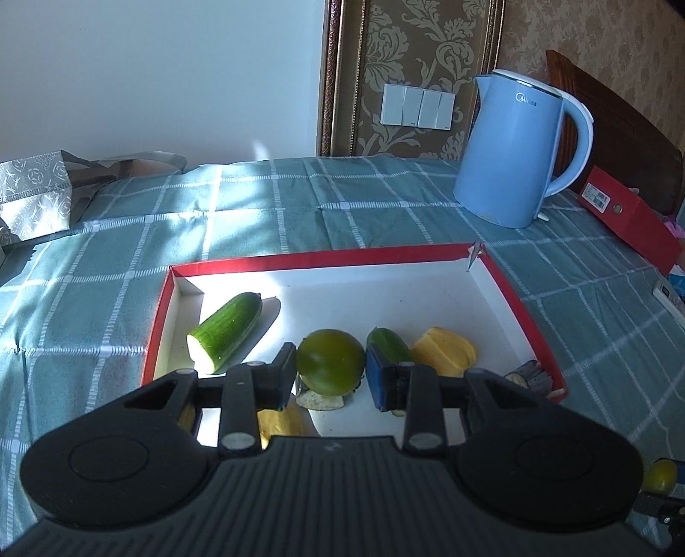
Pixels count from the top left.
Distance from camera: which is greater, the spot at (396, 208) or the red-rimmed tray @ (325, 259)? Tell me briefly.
the spot at (396, 208)

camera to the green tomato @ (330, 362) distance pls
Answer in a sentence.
The green tomato @ (330, 362) sits about 13.7 cm away.

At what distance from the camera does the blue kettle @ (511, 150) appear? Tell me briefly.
38.5 cm, roughly.

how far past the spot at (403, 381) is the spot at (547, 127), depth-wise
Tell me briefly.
Estimated 24.7 cm.

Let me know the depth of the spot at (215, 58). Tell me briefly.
Somewhere near 48.1 cm.

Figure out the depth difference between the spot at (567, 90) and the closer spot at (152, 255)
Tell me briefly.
26.2 cm, approximately.

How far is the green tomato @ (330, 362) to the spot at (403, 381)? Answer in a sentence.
It comes to 4.4 cm.

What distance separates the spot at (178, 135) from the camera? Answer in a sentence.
I'd estimate 56.6 cm.

